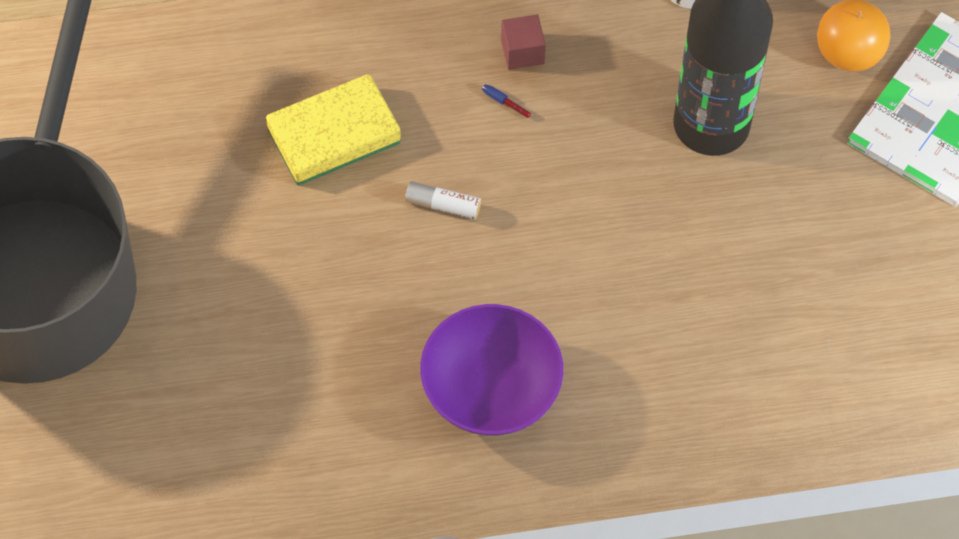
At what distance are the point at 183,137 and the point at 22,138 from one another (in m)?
0.19

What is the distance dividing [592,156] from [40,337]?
56.6 cm

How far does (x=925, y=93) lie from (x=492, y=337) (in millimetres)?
503

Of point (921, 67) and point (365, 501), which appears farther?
point (921, 67)

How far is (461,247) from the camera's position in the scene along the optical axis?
2356 mm

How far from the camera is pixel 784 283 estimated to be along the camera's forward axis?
92.25 inches

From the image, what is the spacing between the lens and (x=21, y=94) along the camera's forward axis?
2.43 m

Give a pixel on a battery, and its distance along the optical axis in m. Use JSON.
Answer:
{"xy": [443, 200], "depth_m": 2.357}

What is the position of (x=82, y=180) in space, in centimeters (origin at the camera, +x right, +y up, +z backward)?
(-37.0, 8.3, -231.1)

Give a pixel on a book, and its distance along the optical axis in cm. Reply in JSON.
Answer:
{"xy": [920, 115], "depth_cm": 241.7}

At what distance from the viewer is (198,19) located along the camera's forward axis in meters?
2.47

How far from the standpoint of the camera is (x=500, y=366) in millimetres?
2295

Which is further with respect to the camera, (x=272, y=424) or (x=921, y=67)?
(x=921, y=67)

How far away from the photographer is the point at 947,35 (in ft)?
8.07

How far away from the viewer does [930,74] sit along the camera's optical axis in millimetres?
2439

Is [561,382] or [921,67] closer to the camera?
[561,382]

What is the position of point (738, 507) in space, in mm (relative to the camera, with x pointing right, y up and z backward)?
(185, -170, -1767)

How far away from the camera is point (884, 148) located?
2400 millimetres

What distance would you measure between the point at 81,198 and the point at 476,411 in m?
0.43
